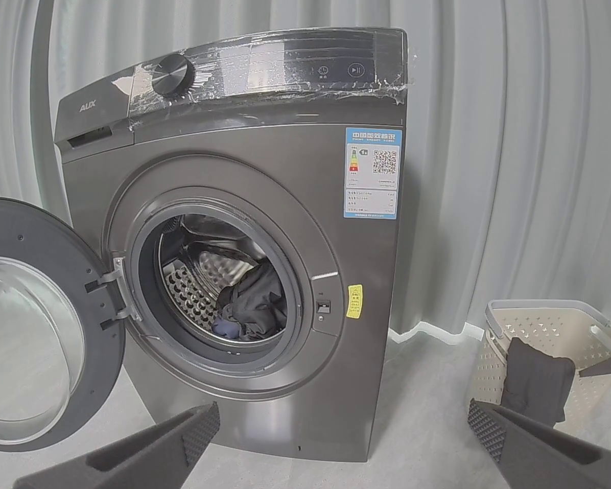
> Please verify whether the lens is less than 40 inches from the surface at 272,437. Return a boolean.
true
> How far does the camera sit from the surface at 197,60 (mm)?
309 millimeters
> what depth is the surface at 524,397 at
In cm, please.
35.2 centimeters
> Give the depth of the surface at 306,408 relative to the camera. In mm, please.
460 millimeters
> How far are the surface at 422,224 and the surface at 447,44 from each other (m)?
0.626 meters
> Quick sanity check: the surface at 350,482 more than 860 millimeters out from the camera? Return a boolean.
false
